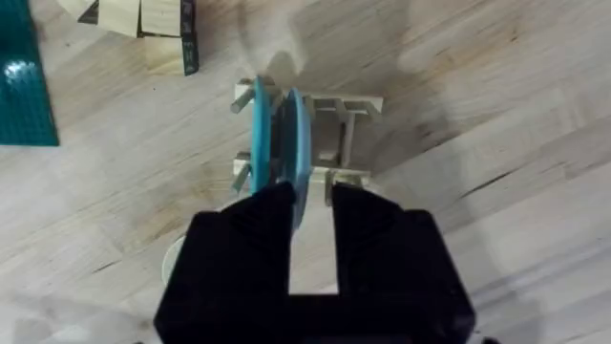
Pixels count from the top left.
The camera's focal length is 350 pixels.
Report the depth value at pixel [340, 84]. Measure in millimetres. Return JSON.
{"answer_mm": 308}
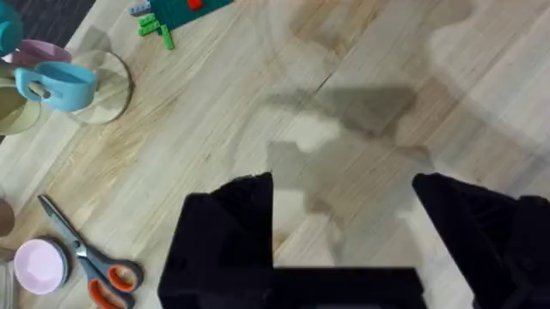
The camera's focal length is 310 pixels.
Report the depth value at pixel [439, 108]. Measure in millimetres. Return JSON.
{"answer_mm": 360}
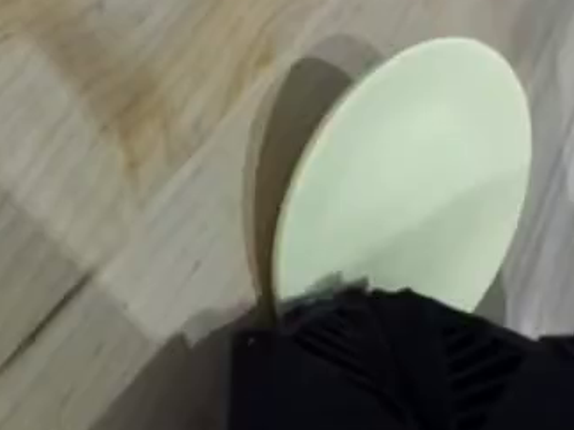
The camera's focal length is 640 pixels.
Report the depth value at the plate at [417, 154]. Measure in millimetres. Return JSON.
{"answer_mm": 201}
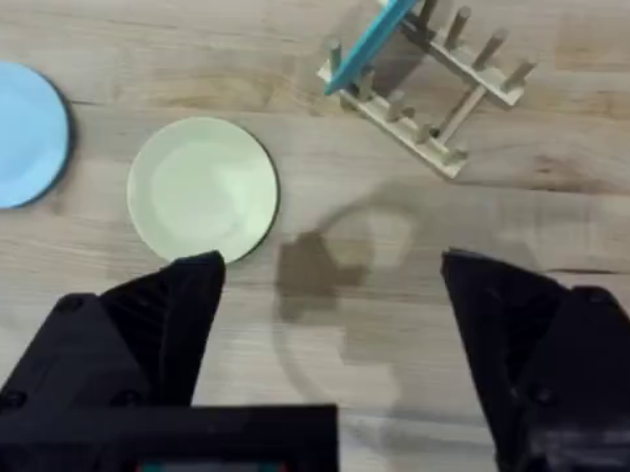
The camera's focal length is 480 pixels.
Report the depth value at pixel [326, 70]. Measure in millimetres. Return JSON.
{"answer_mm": 349}
